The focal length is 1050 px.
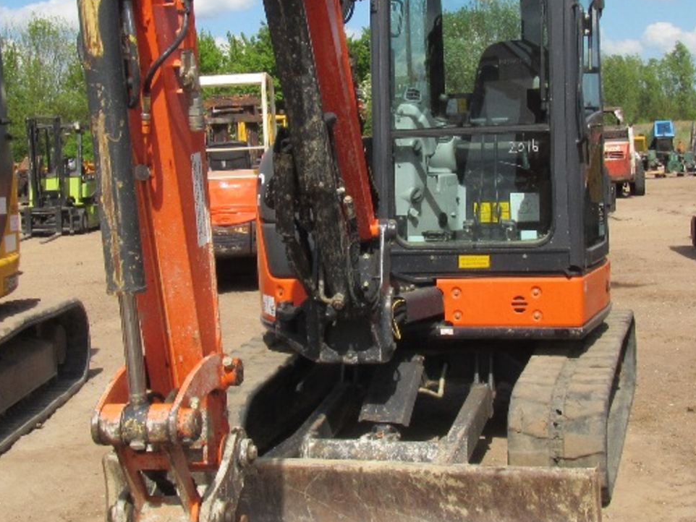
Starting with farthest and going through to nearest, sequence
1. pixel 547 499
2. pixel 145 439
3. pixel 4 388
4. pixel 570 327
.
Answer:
pixel 4 388
pixel 570 327
pixel 547 499
pixel 145 439

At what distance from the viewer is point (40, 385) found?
756cm

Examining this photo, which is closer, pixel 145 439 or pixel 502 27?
pixel 145 439

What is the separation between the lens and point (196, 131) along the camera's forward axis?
3313 mm

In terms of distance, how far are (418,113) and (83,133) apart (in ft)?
59.9

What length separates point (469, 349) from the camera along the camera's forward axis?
5.88m

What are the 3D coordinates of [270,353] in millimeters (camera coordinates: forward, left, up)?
(6056, 438, -525)

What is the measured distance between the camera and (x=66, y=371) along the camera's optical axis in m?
8.01

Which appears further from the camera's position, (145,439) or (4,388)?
(4,388)

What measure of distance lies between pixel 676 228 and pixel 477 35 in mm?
13672

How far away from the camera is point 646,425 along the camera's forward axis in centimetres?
647

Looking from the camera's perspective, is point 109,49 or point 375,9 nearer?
point 109,49

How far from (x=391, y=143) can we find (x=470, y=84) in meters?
0.53

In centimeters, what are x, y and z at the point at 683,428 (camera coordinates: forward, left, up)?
(636, -200, -100)

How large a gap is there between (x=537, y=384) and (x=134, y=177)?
2.73 m

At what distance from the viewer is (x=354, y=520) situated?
4.59m

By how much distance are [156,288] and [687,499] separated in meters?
3.19

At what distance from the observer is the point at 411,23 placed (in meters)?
5.61

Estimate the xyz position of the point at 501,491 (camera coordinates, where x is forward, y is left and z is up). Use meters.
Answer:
(4.38, -0.63, -0.94)

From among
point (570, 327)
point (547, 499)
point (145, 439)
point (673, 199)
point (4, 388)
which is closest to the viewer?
point (145, 439)

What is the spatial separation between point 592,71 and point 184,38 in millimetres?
3211

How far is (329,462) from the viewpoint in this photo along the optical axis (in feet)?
15.2

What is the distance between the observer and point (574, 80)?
528 cm
